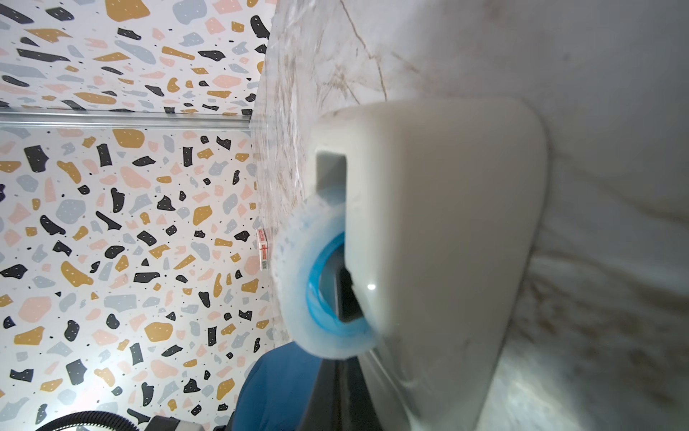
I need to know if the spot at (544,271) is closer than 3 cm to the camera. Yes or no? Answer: No
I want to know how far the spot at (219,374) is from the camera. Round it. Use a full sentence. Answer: The camera's distance to the spot at (219,374) comes out to 74 cm.
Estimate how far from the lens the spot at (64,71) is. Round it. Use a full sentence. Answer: The scene depth at the spot at (64,71) is 44 cm.
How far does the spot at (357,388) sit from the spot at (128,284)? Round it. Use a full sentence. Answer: A string stretched from the spot at (128,284) to the spot at (357,388) would measure 83 cm.
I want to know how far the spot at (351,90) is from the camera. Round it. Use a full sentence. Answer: The z-distance from the camera to the spot at (351,90) is 15 cm.
